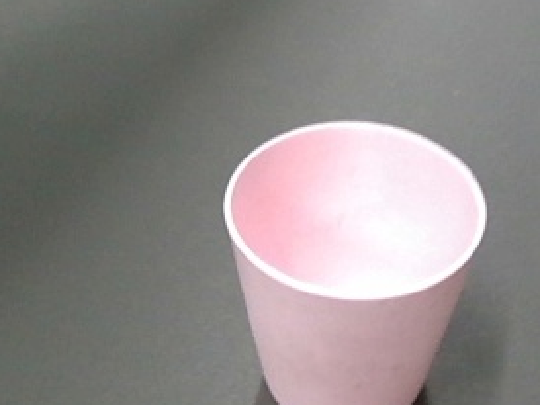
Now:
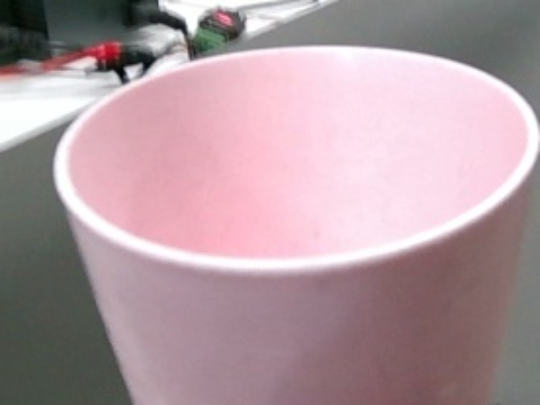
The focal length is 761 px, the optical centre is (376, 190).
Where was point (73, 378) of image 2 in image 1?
[57, 143]
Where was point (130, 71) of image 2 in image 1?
out of view
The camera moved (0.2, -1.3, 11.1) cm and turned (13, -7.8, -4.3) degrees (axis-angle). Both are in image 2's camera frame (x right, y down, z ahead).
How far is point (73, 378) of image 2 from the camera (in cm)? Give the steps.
Match in image 1: (57, 143)
Lens distortion: small
Without the rotation = (57, 143) rotated by (-13, 7.8, 4.3) degrees = (169, 296)
Disparity in x = 169 - 73 = 96 px
Pixels from centre = 169 - 376 = -207 px
Depth = (focal length × move right - pixels from centre × move ahead) / disparity = (761 × 0.2 - (-207) × 11.1) / 96 = (152.2 - (-2297.7)) / 96 = 2449.9 / 96 = 25.5 cm
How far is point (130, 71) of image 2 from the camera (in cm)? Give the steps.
Match in image 1: out of view, so can't triangulate
Estimated depth ≈ 53.9 cm
